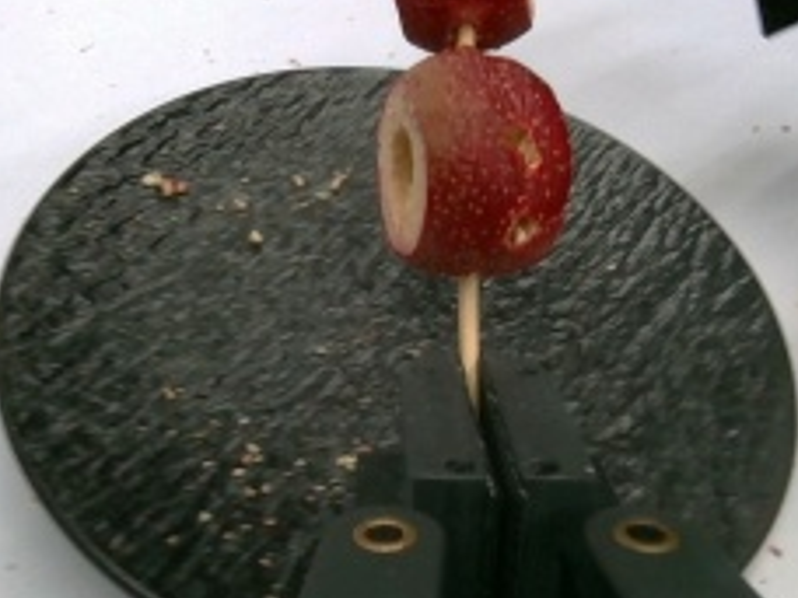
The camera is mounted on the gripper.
Reply with right or left: which side of the black round plate @ (215, 316) is the smaller red fruit @ (474, 131) on in the image?
Answer:
Right.
relative to the black round plate @ (215, 316), is the smaller red fruit @ (474, 131) down or up in the photo
Answer:
Up.
Is the smaller red fruit @ (474, 131) thinner than 1 centimetre across?
Answer:
No.
Seen from the camera, does the black round plate @ (215, 316) have to move closer or farther to get over to the smaller red fruit @ (474, 131)?
Answer:
Closer.
